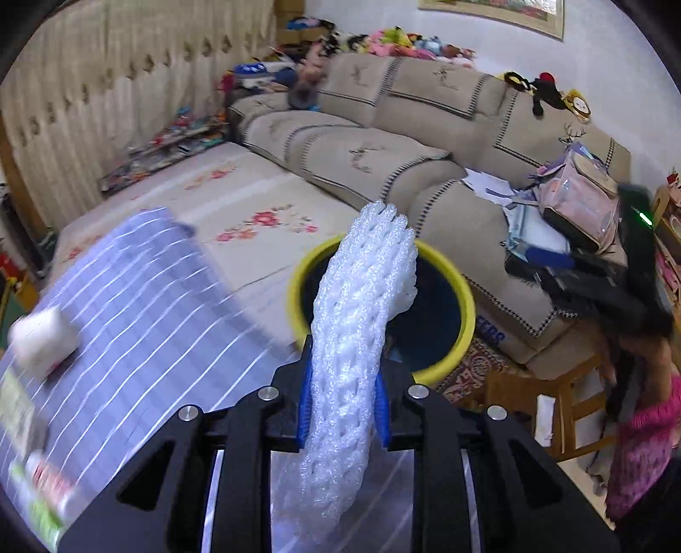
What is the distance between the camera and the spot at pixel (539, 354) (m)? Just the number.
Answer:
0.778
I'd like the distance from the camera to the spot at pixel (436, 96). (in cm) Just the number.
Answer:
111.6
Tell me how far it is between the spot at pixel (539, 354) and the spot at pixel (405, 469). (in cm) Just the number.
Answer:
99.1
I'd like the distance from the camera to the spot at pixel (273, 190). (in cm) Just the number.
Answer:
136.9
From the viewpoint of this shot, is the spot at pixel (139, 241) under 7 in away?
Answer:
no
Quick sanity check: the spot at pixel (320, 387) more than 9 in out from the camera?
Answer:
no
